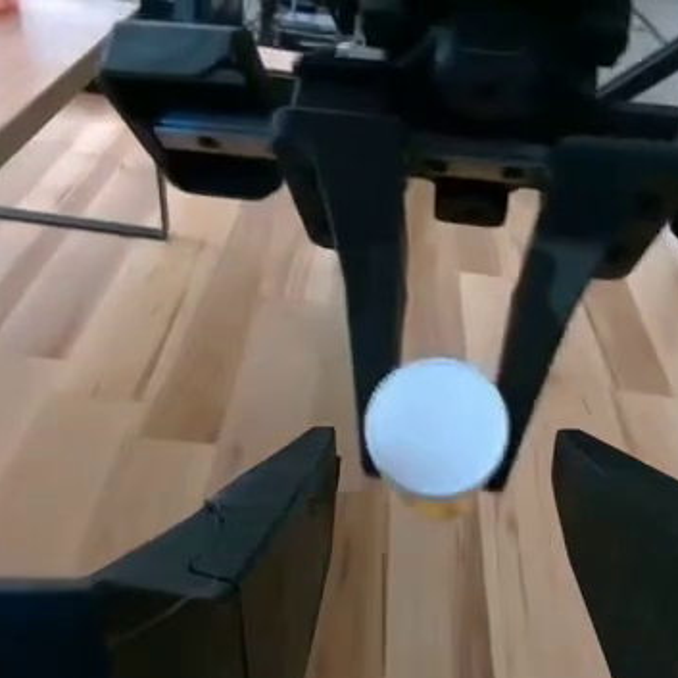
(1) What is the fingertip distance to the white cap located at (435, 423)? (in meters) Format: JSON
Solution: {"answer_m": 0.010}
